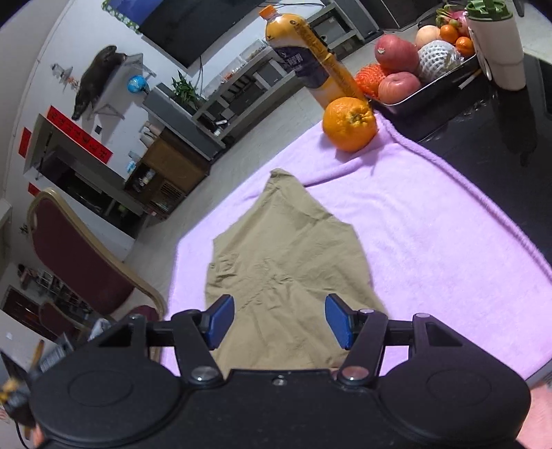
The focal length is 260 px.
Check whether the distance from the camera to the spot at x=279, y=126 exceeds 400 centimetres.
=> no
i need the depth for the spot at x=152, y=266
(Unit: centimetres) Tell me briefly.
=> The range from the camera to the spot at x=152, y=266 is 219 centimetres.
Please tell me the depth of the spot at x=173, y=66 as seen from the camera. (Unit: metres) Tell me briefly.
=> Along the camera's viewing axis, the spot at x=173, y=66 is 1.83 metres out.
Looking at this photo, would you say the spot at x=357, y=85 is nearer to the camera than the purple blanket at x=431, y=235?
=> no
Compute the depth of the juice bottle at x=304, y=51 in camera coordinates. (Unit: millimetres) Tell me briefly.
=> From the viewpoint of this photo, the juice bottle at x=304, y=51 is 351 millimetres away.
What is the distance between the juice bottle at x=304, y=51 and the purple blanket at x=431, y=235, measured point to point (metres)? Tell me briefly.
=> From the juice bottle at x=304, y=51 to the purple blanket at x=431, y=235 it is 0.35 metres.
